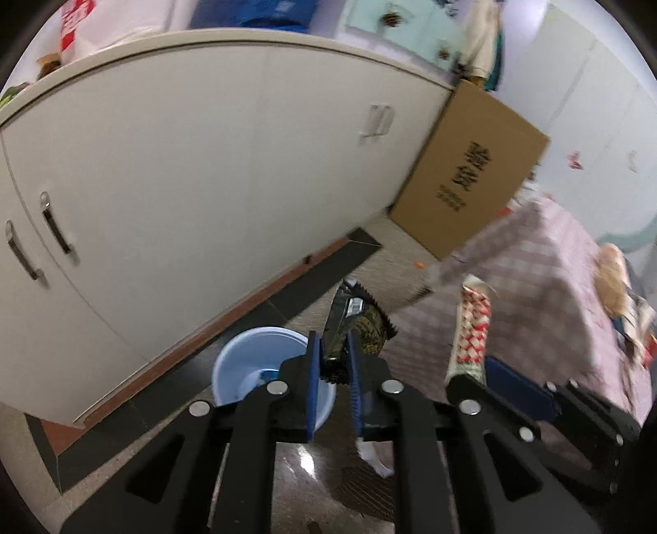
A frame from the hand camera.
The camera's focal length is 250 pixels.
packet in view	true
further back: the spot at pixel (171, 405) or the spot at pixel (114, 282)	spot at pixel (171, 405)
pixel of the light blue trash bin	(246, 370)
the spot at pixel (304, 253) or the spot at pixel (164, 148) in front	spot at pixel (164, 148)
